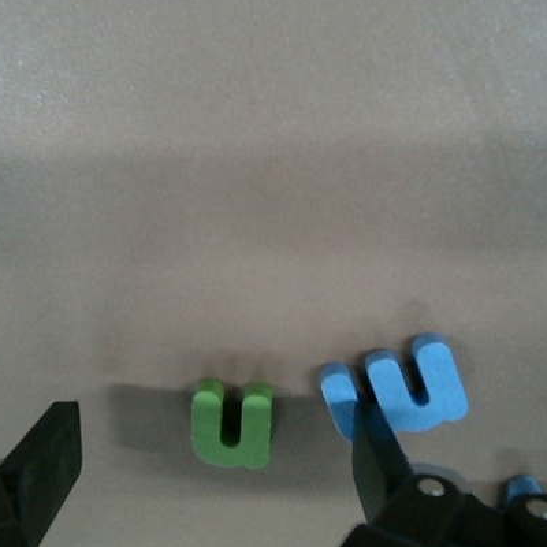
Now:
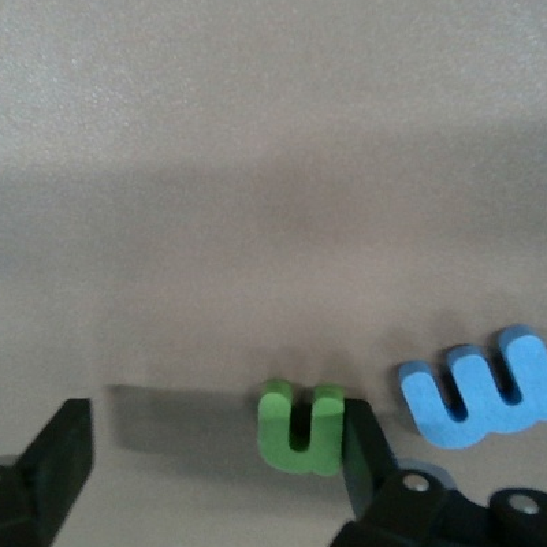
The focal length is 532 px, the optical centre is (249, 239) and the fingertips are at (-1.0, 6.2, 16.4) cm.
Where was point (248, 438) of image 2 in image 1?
[178, 433]
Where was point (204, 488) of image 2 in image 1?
[136, 480]
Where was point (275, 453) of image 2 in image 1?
[207, 448]
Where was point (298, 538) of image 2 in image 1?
[223, 527]
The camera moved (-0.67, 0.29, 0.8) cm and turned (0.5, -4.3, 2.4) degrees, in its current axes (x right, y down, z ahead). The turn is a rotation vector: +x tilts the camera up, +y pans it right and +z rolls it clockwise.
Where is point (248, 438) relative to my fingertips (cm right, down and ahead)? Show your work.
Same point in image 1: (178, 433)
Lens distortion: small
Without the rotation = (178, 433) rotated by (-0.5, 4.3, -2.4) degrees = (226, 439)
Parallax in x = 226 - 248 = -22 px
Pixels from centre = 226 - 249 = -23 px
Depth = (focal length * move right - pixels from centre * move ahead) / parallax = (532 * (-0.67) - (-23) * 0.8) / (-22) = (-356.44 - (-18.4)) / (-22) = -338.04 / (-22) = 15.4 cm
Right of the camera = (x - centre x) * depth / focal length = (248 - 249) * 15.4 / 532 = 0.0 cm
Down from the camera = (y - centre y) * depth / focal length = (438 - 239) * 15.4 / 532 = 5.8 cm
From the fingertips = (right, down, depth) - fingertips = (0.0, 5.8, 15.4) - (-1.0, 6.2, 16.4) = (1.0, -0.4, -1.0) cm
Between the fingers? yes
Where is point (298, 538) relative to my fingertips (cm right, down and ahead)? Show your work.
Same point in image 1: (223, 527)
Lens distortion: small
Without the rotation = (223, 527) rotated by (-0.5, 4.3, -2.4) degrees = (275, 533)
Parallax in x = 275 - 298 = -23 px
Pixels from centre = 275 - 249 = 26 px
Depth = (focal length * move right - pixels from centre * move ahead) / parallax = (532 * (-0.67) - 26 * 0.8) / (-23) = (-356.44 - 20.8) / (-23) = -377.24 / (-23) = 16.4 cm
Right of the camera = (x - centre x) * depth / focal length = (298 - 249) * 16.4 / 532 = 1.5 cm
Down from the camera = (y - centre y) * depth / focal length = (538 - 239) * 16.4 / 532 = 9.2 cm
From the fingertips = (right, down, depth) - fingertips = (1.5, 9.2, 16.4) - (-1.0, 6.2, 16.4) = (2.5, 3.0, 0.0) cm
Between the fingers? no
